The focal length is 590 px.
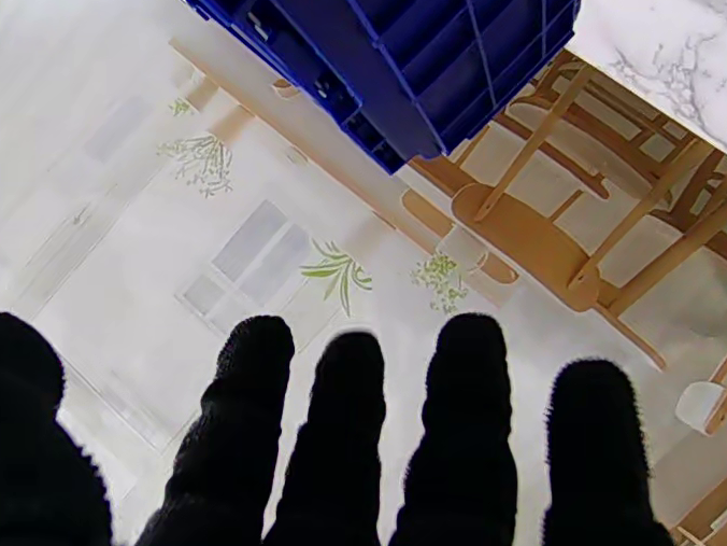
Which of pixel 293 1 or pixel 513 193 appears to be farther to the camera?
pixel 513 193

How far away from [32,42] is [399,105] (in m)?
0.653

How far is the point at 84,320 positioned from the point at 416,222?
0.393m

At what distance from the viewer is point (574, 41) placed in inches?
16.15

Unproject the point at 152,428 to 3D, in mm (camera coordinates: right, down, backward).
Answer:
(-236, 173, -631)

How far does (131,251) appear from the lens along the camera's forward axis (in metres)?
0.653

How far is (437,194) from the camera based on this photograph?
65.1 cm

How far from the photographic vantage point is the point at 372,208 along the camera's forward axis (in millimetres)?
648

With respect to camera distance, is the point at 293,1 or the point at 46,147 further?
the point at 46,147

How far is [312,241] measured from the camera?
2.103 feet

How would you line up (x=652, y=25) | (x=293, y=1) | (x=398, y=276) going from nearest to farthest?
1. (x=293, y=1)
2. (x=652, y=25)
3. (x=398, y=276)

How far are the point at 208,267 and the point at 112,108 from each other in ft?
0.769

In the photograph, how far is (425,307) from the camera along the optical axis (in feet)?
2.049

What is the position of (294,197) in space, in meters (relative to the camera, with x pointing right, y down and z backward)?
(-0.079, -0.083, -0.652)

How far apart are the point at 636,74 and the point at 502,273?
0.268 metres

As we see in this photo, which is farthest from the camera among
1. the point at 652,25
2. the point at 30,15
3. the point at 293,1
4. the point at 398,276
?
the point at 30,15

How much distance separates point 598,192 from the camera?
0.636m

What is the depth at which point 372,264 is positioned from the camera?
24.97 inches

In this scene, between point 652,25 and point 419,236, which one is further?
point 419,236

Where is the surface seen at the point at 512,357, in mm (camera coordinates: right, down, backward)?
(149, 86, -619)

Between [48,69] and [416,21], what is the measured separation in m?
0.654

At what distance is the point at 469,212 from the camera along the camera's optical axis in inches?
25.39

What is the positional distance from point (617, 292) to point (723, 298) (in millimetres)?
96
